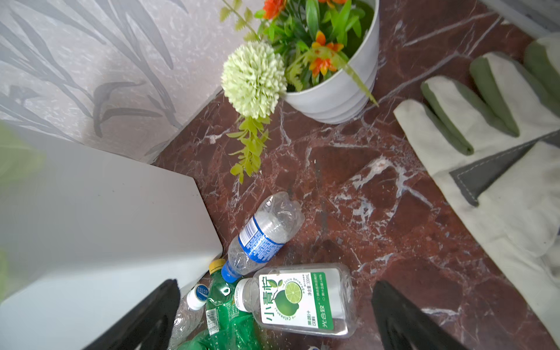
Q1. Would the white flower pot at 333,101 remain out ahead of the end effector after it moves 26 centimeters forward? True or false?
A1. False.

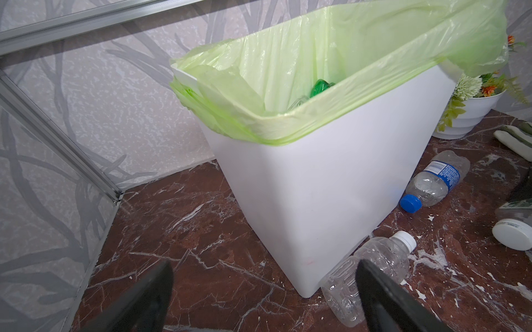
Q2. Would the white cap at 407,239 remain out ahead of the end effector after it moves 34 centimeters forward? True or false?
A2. False.

